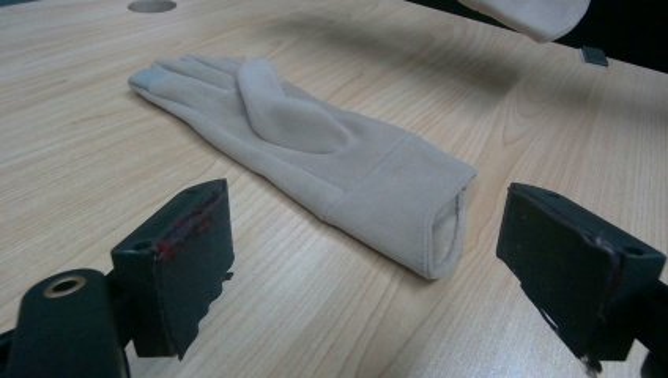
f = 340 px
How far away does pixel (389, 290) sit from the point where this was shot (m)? 0.147
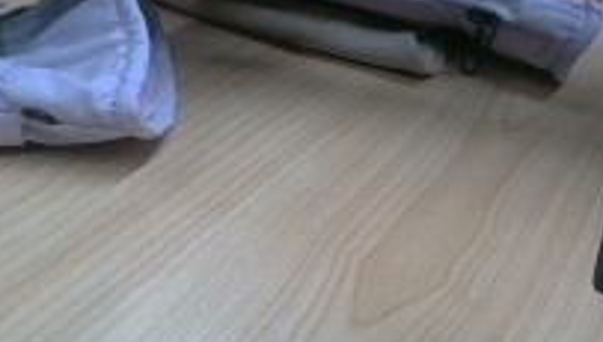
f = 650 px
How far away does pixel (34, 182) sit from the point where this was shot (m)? 0.209
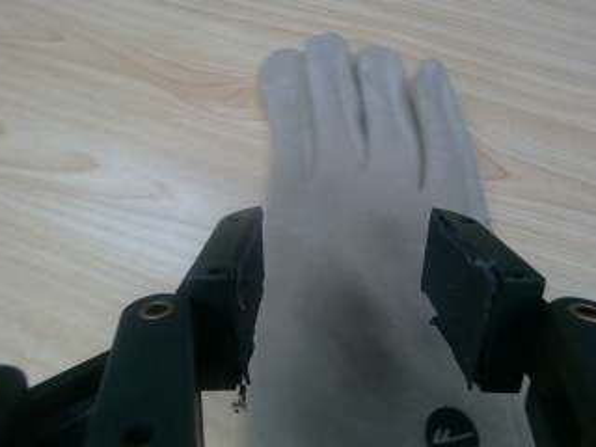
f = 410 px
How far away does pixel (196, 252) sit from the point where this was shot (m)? 0.152
